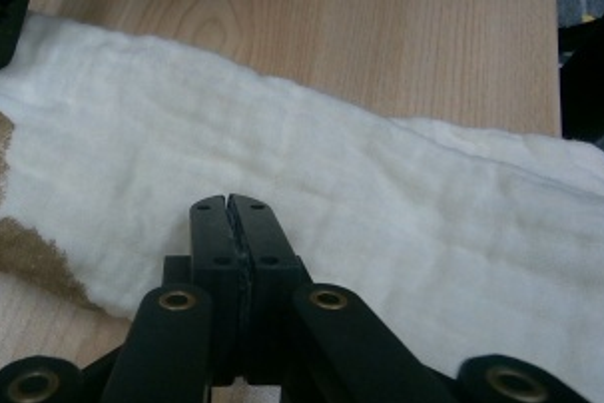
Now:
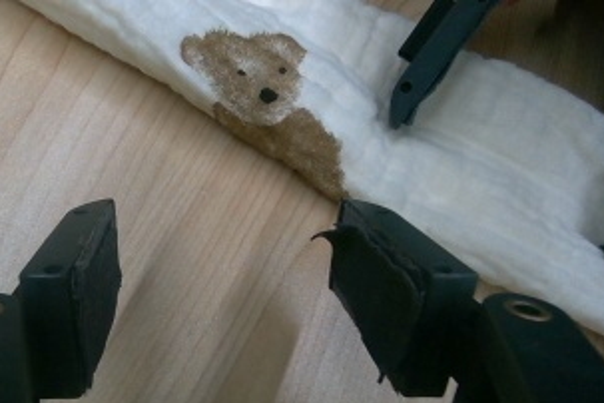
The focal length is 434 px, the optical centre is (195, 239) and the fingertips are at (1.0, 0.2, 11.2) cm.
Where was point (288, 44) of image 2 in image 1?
out of view
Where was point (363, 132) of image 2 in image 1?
[102, 228]
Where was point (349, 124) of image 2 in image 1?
[80, 222]
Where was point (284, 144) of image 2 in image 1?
out of view
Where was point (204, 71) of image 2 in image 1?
out of view
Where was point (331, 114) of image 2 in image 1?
[51, 215]
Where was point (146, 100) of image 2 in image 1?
out of view
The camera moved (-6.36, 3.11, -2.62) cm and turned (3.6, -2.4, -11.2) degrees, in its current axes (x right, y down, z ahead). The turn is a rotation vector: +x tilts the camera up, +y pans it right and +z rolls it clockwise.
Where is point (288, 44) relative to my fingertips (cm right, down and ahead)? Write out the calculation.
In image 1: out of view, so can't triangulate
Depth: about 13.0 cm
Right of the camera = (x - centre x) * depth / focal length = (288 - 195) * 13.0 / 434 = 2.8 cm
Down from the camera = (y - centre y) * depth / focal length = (44 - 239) * 13.0 / 434 = -5.8 cm
Offset = (right, down, depth) - fingertips = (2.8, -5.8, 13.0) - (1.0, 0.2, 11.2) = (1.8, -6.0, 1.8) cm
Would the fingertips close on that exact spot? no
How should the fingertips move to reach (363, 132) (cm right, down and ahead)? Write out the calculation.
In image 1: (102, 228)
Lens distortion: small
With the camera's turn undone = (102, 228) rotated by (-3.6, 2.4, 11.2) degrees = (122, 239)
Shift in x = 122 - 363 = -241 px
Pixels from centre = 122 - 195 = -73 px
Depth = (focal length * move right - pixels from centre * move ahead) / shift = (434 * (-6.36) - (-73) * (-2.62)) / (-241) = (-2760.24 - 191.26) / (-241) = -2951.5 / (-241) = 12.2 cm
Right of the camera = (x - centre x) * depth / focal length = (363 - 195) * 12.2 / 434 = 4.7 cm
Down from the camera = (y - centre y) * depth / focal length = (132 - 239) * 12.2 / 434 = -3.0 cm
Offset = (right, down, depth) - fingertips = (4.7, -3.0, 12.2) - (1.0, 0.2, 11.2) = (3.7, -3.2, 1.0) cm
Would the fingertips close on that exact spot? no
